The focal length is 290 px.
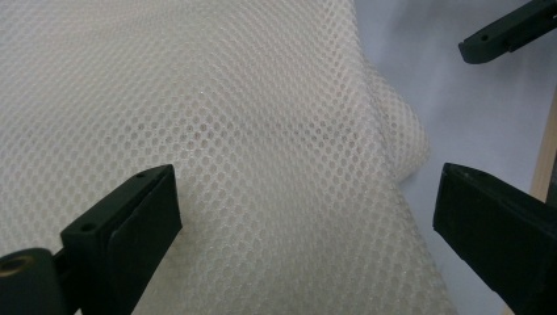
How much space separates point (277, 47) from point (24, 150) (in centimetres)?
14.4

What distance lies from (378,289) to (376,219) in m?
0.03

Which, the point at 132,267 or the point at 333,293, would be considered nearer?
the point at 132,267

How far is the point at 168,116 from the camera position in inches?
5.68

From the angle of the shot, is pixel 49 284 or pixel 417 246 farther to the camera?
pixel 417 246

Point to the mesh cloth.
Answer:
(262,130)

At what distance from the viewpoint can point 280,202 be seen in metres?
0.14

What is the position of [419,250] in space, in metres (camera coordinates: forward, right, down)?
(0.120, 0.060, 0.039)

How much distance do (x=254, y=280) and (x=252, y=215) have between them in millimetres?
28

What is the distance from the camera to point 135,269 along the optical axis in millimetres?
72

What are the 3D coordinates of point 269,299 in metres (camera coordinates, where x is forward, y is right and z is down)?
(0.121, -0.004, 0.061)

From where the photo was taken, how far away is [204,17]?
174mm

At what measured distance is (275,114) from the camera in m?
0.15

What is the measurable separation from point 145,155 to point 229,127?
1.62 inches

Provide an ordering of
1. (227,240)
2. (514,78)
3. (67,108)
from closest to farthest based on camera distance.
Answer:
(227,240)
(67,108)
(514,78)

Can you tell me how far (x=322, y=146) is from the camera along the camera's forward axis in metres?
0.14

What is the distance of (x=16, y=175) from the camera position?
140 millimetres

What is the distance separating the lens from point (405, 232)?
12.3cm
